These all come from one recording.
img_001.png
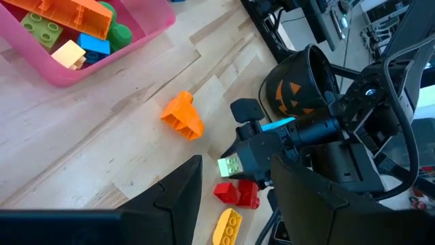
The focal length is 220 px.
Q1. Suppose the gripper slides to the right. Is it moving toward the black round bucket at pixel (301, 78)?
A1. yep

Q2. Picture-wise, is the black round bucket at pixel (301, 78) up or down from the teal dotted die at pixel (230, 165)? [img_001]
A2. up

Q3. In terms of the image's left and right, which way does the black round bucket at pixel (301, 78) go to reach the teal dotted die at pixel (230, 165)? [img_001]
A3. left

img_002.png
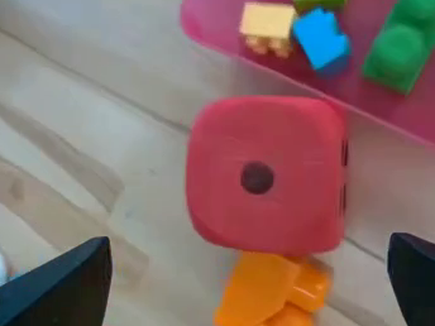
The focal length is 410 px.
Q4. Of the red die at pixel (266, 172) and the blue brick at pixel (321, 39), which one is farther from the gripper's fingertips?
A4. the blue brick

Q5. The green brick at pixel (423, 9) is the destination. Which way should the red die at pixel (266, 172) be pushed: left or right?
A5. right

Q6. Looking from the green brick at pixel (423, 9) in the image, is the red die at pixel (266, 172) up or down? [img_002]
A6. down

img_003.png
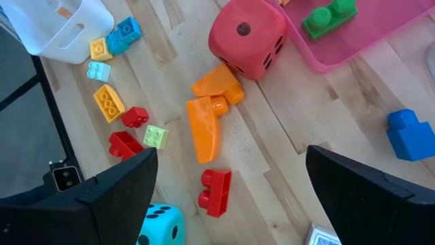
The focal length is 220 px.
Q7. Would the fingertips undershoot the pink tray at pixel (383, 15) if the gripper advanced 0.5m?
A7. nope

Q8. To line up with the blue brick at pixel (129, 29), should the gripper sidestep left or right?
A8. left

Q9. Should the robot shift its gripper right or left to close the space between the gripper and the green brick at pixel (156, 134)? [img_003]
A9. left

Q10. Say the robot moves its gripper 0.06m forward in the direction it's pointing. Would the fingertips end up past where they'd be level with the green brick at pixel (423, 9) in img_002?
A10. nope

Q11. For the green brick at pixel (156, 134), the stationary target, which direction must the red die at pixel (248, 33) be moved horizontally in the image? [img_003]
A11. left

